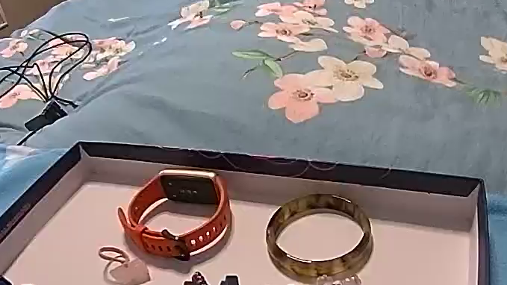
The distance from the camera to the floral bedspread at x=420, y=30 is 69.1 cm.
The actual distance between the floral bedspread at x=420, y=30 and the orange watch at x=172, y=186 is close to 60.4 cm.
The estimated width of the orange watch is 6.7 cm.
